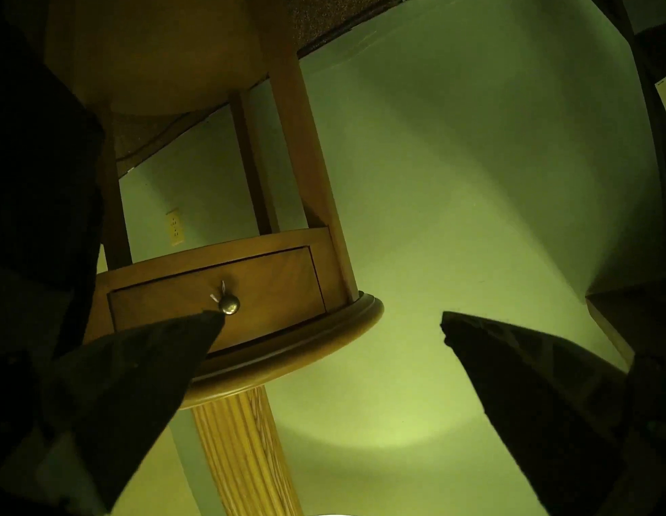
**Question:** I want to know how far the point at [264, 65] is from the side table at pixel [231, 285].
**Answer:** 0.518 m or so.

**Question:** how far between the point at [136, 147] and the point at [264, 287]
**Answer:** I'd say 0.983 m.

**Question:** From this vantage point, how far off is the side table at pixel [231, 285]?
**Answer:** Approximately 0.306 m.

